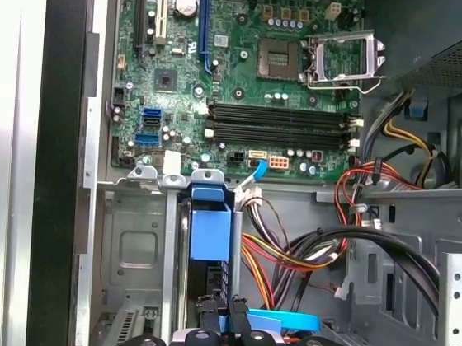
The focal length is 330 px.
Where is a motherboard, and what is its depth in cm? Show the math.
Pixel: (213, 65)
Edge pixels: (115, 75), (352, 87)
Apparent size = sqrt((352 - 115)^2 + (87 - 75)^2) = 237 px
Physical size ≈ 22.8 cm
Distance = focal length * physical size / apparent size = 330 * 22.8 / 237 = 31.7 cm
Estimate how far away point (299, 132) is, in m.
0.318
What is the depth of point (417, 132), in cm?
34.6
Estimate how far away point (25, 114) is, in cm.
32.0
